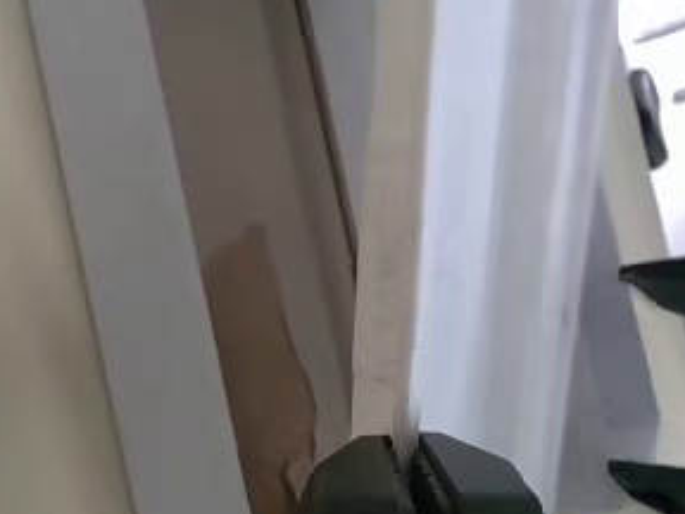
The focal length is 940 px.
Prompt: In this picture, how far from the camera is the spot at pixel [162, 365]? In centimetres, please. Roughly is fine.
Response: ~16 centimetres.

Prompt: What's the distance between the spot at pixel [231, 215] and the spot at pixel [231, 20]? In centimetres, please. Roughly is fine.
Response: ~5 centimetres.

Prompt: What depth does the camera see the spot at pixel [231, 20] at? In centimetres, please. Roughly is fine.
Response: ~21 centimetres.

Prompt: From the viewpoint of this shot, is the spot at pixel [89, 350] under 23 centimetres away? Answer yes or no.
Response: Yes.

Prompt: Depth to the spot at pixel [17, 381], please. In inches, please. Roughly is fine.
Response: ~5 inches.

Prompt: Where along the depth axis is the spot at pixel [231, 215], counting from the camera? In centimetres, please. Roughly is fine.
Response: ~19 centimetres.

